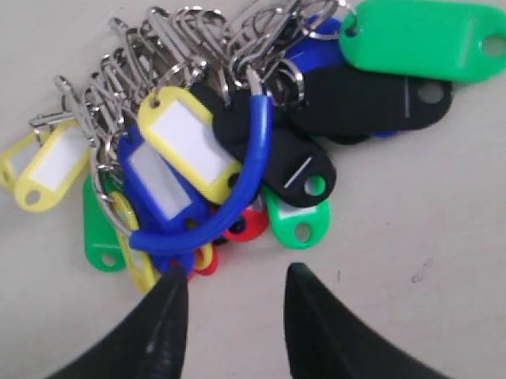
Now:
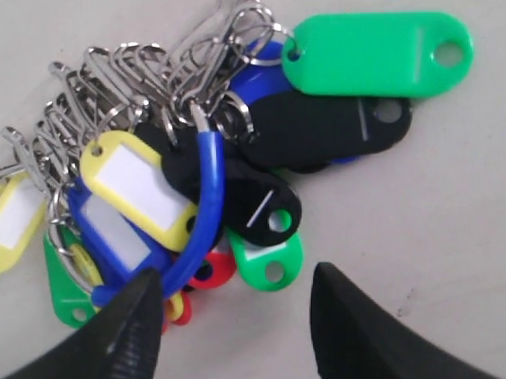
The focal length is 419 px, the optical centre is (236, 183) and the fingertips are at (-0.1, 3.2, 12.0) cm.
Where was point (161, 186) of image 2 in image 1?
[210, 142]
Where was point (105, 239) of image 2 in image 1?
[148, 188]
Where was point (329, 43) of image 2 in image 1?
[387, 23]
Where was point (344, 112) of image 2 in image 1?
[390, 89]
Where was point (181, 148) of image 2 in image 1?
[233, 108]
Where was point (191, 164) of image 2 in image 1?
[242, 124]
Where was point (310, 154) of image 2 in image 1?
[353, 126]
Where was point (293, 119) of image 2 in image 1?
[342, 91]
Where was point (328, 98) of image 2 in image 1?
[377, 75]
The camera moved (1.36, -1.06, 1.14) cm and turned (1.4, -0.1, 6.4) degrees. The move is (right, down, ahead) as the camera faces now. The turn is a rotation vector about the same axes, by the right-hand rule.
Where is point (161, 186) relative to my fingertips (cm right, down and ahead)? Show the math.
In image 1: (210, 142)
Lens distortion: small
With the camera's turn undone = (210, 142) rotated by (-1.4, 0.1, -6.4) degrees = (207, 155)
Parallax in x = 207 − 161 = 46 px
Pixels from centre = 207 − 236 = -29 px
Depth = (focal length × move right − pixels from centre × move ahead) ÷ parallax = (419 × 1.36 − (-29) × 1.14) ÷ 46 = (569.84 − (-33.06)) ÷ 46 = 602.9 ÷ 46 = 13.1 cm
Right of the camera = (x − centre x) × depth ÷ focal length = (161 − 236) × 13.1 ÷ 419 = -2.3 cm
Down from the camera = (y − centre y) × depth ÷ focal length = (186 − 183) × 13.1 ÷ 419 = 0.1 cm
From the fingertips = (right, down, depth) − fingertips = (-2.3, 0.1, 13.1) − (-0.1, 3.2, 12.0) = (-2.2, -3.1, 1.1) cm
Between the fingers? no
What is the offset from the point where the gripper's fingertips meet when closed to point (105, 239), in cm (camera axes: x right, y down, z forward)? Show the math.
In image 1: (148, 188)
Lens distortion: small
With the camera's turn undone = (148, 188) rotated by (-1.4, 0.1, -6.4) degrees = (150, 208)
Parallax in x = 150 − 105 = 45 px
Pixels from centre = 150 − 236 = -86 px
Depth = (focal length × move right − pixels from centre × move ahead) ÷ parallax = (419 × 1.36 − (-86) × 1.14) ÷ 45 = (569.84 − (-98.04)) ÷ 45 = 667.88 ÷ 45 = 14.8 cm
Right of the camera = (x − centre x) × depth ÷ focal length = (105 − 236) × 14.8 ÷ 419 = -4.6 cm
Down from the camera = (y − centre y) × depth ÷ focal length = (239 − 183) × 14.8 ÷ 419 = 2.0 cm
From the fingertips = (right, down, depth) − fingertips = (-4.6, 2.0, 14.8) − (-0.1, 3.2, 12.0) = (-4.5, -1.2, 2.8) cm
Between the fingers? no
